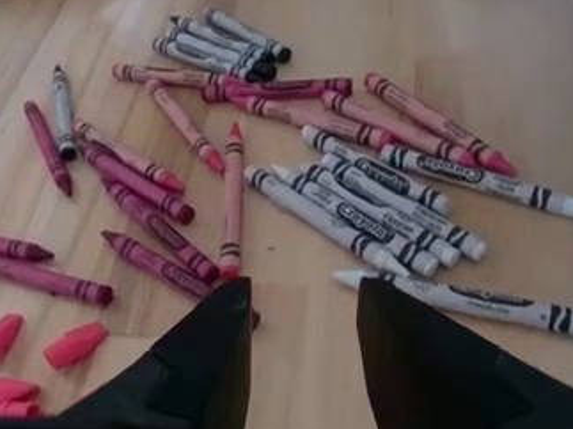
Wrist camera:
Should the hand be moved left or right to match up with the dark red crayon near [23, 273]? left
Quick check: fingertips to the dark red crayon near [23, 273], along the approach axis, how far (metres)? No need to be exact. 0.14 m
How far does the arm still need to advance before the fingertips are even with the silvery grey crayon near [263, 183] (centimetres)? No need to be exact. 16 cm
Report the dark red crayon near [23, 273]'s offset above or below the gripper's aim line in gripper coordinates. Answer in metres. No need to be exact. 0.06 m down
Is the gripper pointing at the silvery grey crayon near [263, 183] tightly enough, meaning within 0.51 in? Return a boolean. false
